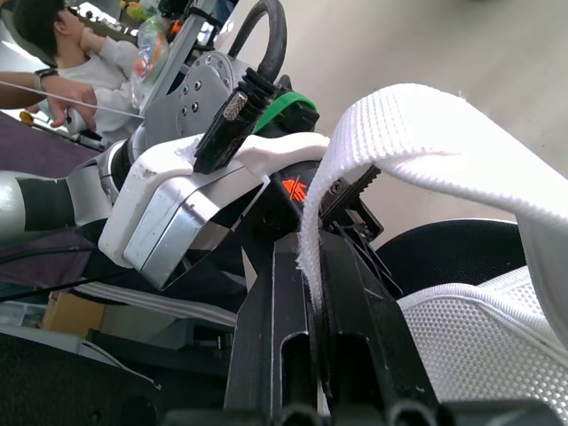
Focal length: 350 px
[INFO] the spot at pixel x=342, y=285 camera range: 0.066 metres
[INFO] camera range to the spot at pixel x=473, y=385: 0.108 metres
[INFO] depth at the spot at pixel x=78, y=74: 1.124 metres
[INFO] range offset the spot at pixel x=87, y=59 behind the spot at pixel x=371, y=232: 0.998 metres
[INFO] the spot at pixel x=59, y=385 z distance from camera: 0.227 metres
